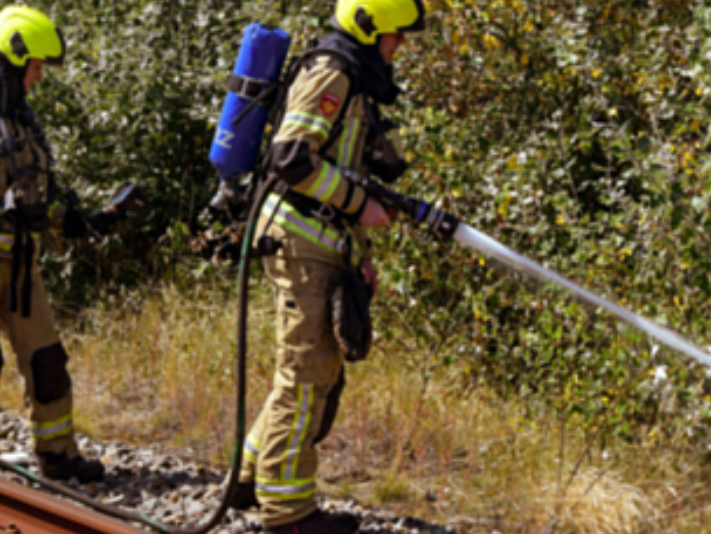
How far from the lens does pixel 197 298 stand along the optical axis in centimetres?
1050

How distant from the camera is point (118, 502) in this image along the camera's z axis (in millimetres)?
6731

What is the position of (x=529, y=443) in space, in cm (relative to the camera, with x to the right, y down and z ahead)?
(90, 91, 700)

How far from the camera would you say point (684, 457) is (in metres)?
6.63

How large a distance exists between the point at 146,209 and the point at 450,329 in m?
3.69

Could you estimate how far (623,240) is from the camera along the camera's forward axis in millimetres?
7295

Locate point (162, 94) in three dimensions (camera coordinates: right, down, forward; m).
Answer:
(-1.54, -1.38, 10.90)

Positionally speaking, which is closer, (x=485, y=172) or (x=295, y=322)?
(x=295, y=322)

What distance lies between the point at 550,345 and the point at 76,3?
650cm

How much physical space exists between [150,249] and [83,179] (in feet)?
2.85

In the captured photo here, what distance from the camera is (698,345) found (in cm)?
664

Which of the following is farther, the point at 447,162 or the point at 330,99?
the point at 447,162

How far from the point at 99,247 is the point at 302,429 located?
561 cm

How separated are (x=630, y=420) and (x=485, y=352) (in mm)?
1605

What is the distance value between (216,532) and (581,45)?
3.44 metres

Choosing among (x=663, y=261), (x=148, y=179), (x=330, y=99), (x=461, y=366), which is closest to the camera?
(x=330, y=99)

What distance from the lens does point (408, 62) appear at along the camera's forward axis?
9136 millimetres

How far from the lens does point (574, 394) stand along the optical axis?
7291mm

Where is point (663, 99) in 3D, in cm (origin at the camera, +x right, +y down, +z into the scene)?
(169, -92, 735)

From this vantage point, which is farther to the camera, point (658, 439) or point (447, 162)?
point (447, 162)

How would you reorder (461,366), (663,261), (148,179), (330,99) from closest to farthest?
(330,99) < (663,261) < (461,366) < (148,179)

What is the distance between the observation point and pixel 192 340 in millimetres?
9299

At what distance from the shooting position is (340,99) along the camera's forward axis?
5.80 m
